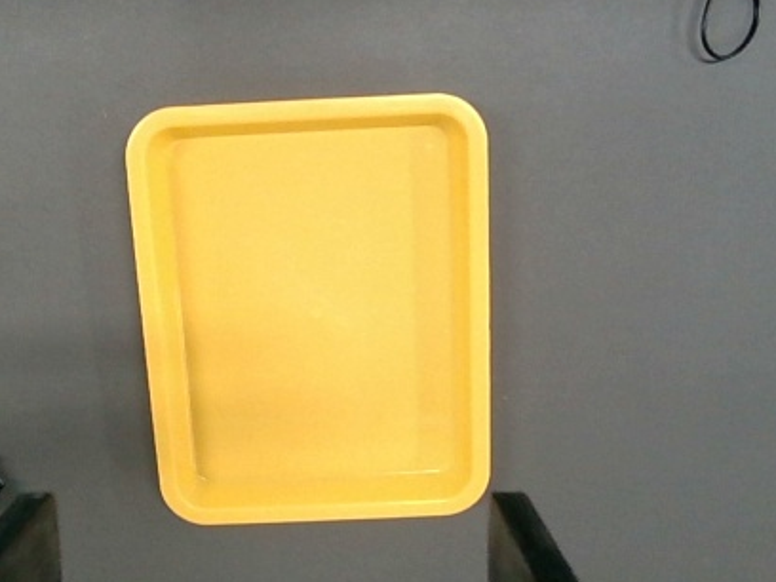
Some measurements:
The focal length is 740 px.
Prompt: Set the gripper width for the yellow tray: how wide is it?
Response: 26.4 cm

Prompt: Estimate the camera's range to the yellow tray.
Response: 57.9 cm

